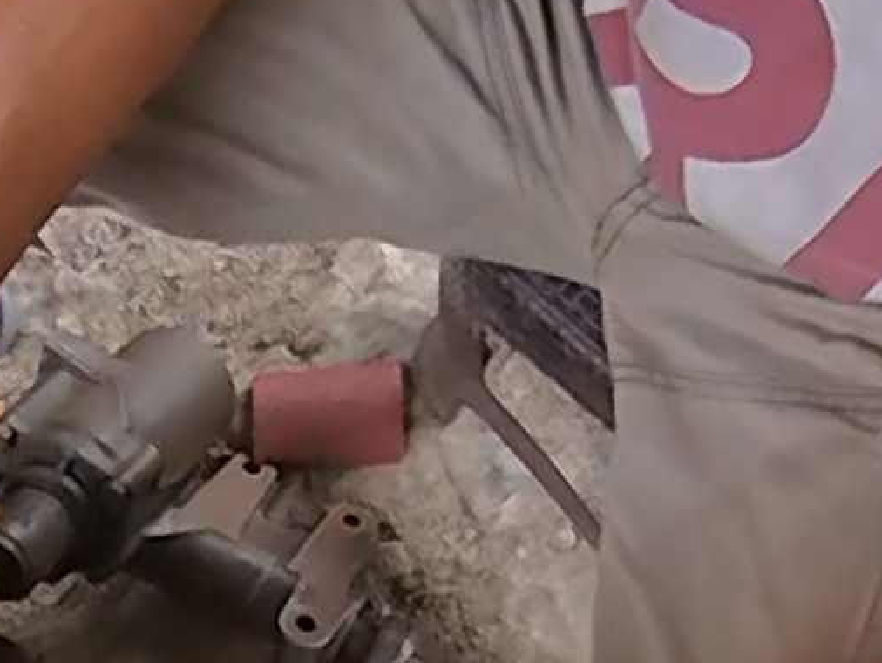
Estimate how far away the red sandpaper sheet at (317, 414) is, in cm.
87.1
